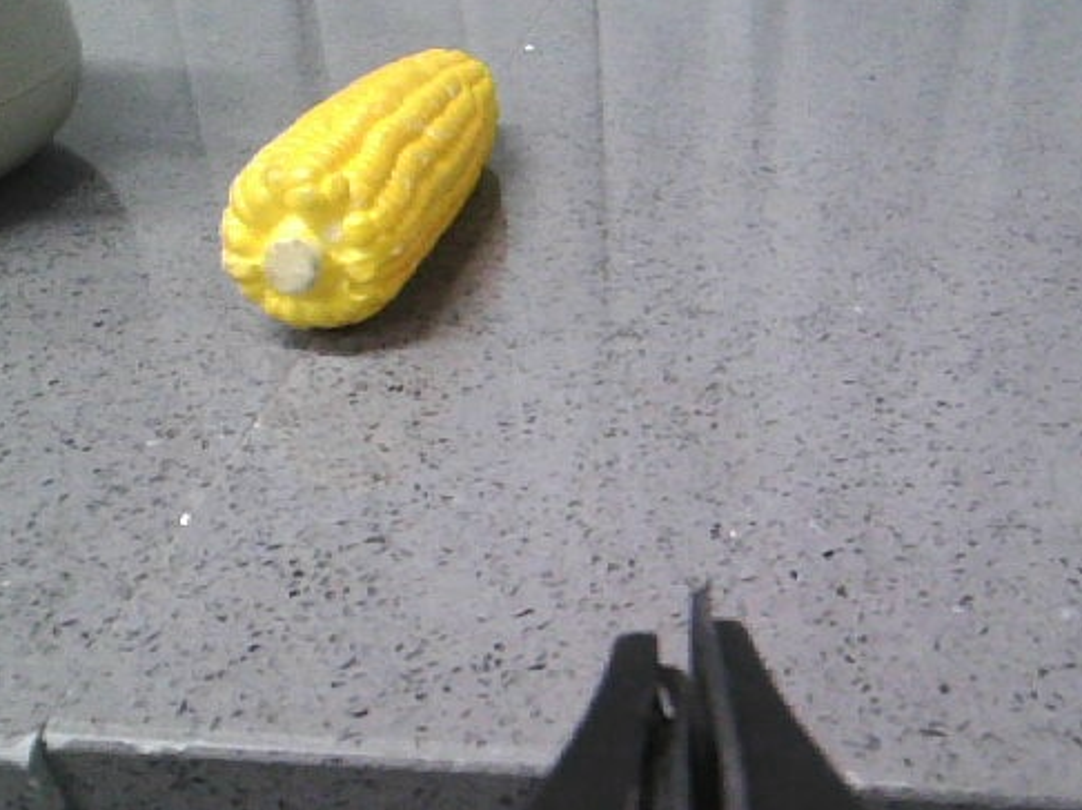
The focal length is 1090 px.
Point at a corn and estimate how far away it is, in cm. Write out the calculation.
Position in the image: (364, 185)
Endpoints: (302, 116), (434, 248)
Span in pixels = √((434 - 302)² + (248 - 116)²) = 187 px
Physical span ≈ 5.0 cm
Distance from the camera = focal length · physical span / span in pixels = 1090 · 5.0 / 187 = 29.1 cm
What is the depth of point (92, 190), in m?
0.383
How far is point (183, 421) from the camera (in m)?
0.262
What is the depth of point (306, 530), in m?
0.227
